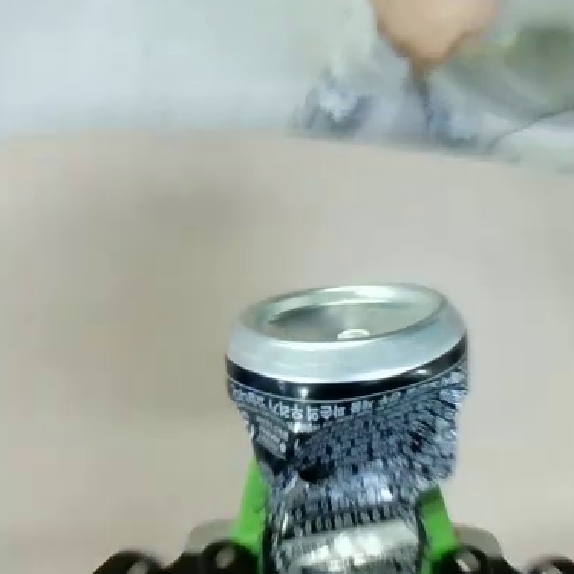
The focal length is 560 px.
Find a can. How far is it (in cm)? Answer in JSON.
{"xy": [349, 375], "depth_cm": 11.8}
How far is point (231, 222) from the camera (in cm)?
26.6
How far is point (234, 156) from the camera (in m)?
0.256
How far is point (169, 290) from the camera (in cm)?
27.0
